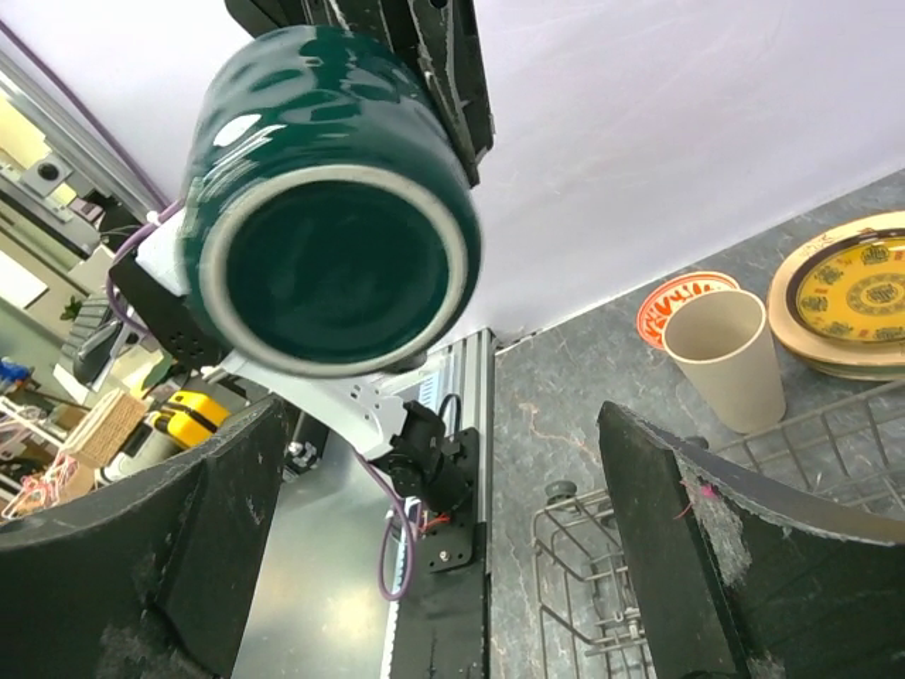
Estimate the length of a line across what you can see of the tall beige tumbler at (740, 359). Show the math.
Real size ≈ 7.7 cm
Endpoints: (685, 373), (776, 351)
Apparent size = √((776 − 685)² + (373 − 351)²) = 94 px
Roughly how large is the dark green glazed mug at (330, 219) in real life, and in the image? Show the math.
Real size ≈ 11.2 cm
Endpoints: (330, 27), (330, 376)
Apparent size = 376 − 27 = 349 px
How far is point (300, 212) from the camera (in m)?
0.14
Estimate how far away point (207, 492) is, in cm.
10.0
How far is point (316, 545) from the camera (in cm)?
80.3
